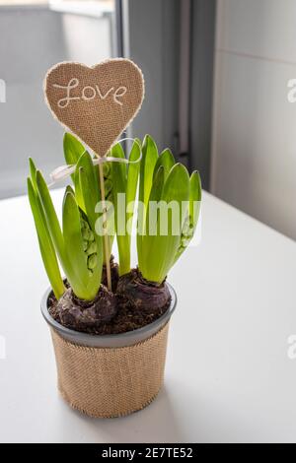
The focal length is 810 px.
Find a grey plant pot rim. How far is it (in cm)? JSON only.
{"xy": [111, 337], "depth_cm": 70.1}
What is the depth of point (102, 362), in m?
0.71
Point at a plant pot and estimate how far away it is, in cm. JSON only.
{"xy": [111, 365], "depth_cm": 71.8}
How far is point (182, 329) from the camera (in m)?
0.87
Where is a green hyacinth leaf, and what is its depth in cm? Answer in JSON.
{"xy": [145, 184], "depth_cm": 73.6}
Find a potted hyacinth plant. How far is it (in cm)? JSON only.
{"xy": [105, 289], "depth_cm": 73.4}
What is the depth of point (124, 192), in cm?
73.8
